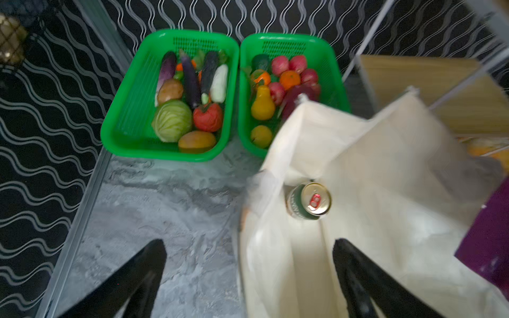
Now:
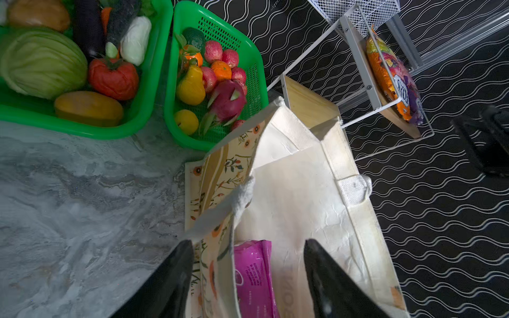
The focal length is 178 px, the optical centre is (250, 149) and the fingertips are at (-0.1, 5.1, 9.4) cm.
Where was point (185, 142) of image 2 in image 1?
[258, 155]
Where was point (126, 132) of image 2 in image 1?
[214, 153]
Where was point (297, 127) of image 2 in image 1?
[335, 116]
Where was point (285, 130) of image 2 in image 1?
[323, 123]
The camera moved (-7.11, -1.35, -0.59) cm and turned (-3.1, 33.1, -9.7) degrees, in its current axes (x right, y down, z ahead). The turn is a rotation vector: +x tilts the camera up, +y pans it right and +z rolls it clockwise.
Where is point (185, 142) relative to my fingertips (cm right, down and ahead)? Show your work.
Match in image 1: (258, 155)
Lens distortion: small
Corrected for the turn = (258, 155) rotated by (3.1, -33.1, 9.7) degrees = (145, 137)
Shift in x = 145 - 185 = -40 px
Pixels from centre = 145 - 250 = -105 px
Depth = (focal length * move right - pixels from centre * move ahead) / shift = (178 * (-7.11) - (-105) * (-0.59)) / (-40) = (-1265.58 - 61.95) / (-40) = -1327.53 / (-40) = 33.2 cm
Right of the camera: about -12.1 cm
Down from the camera: about -1.1 cm
Offset = (right, down, depth) - fingertips = (-12.1, -1.1, 33.2) - (-0.1, 5.1, 9.4) = (-12.0, -6.2, 23.8) cm
Between the fingers? no
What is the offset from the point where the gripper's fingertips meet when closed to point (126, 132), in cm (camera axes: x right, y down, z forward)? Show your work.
Match in image 1: (214, 153)
Lens distortion: small
Corrected for the turn = (214, 153) rotated by (3.1, -33.1, 9.7) degrees = (76, 123)
Shift in x = 76 - 126 = -50 px
Pixels from centre = 76 - 250 = -174 px
Depth = (focal length * move right - pixels from centre * move ahead) / shift = (178 * (-7.11) - (-174) * (-0.59)) / (-50) = (-1265.58 - 102.66) / (-50) = -1368.24 / (-50) = 27.4 cm
Right of the camera: about -19.1 cm
Down from the camera: about -2.4 cm
Offset = (right, down, depth) - fingertips = (-19.1, -2.4, 27.4) - (-0.1, 5.1, 9.4) = (-19.0, -7.5, 18.0) cm
Between the fingers? no
